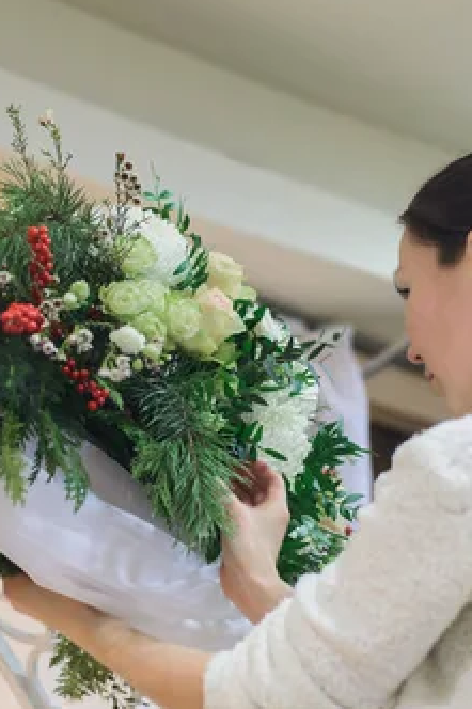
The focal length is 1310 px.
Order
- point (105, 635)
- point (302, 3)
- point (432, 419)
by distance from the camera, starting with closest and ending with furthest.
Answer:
point (105, 635), point (302, 3), point (432, 419)

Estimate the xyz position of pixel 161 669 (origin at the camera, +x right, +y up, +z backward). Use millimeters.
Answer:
(-62, -261, -1076)

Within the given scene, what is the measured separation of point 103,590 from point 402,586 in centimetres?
43

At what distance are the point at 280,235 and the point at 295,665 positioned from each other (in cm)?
196

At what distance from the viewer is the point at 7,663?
1641 mm

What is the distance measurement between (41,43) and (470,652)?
2.01 meters

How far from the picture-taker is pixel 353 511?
151cm

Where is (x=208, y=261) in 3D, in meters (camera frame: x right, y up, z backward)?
(-0.03, 0.10, -1.38)

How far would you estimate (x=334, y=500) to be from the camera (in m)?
1.47

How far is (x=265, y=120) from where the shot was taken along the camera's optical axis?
9.59ft

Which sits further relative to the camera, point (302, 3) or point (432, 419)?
point (432, 419)

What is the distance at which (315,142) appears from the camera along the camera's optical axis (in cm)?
298

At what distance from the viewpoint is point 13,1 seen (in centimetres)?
265

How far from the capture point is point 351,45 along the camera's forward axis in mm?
2808

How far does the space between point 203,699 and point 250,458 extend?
0.38 meters

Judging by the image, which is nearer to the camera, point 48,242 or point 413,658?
point 413,658

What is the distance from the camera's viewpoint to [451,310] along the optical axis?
1.15 meters

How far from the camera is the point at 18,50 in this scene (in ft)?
8.60

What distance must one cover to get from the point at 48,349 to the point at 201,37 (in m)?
1.76

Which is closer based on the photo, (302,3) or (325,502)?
(325,502)

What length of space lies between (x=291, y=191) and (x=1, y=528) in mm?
1800

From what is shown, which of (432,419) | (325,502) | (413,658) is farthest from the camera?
(432,419)

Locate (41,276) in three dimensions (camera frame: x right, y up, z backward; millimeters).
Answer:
(-182, 73, -1232)
